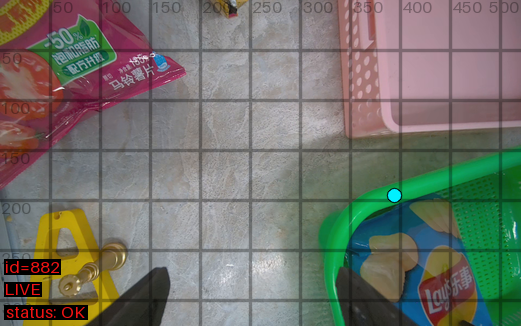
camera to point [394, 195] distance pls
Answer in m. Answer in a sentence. Seen from the camera, point [394, 195] lies at a depth of 0.158 m.
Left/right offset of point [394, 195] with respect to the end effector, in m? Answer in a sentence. The left/right displacement of point [394, 195] relative to the tool tip is 0.123 m to the right.
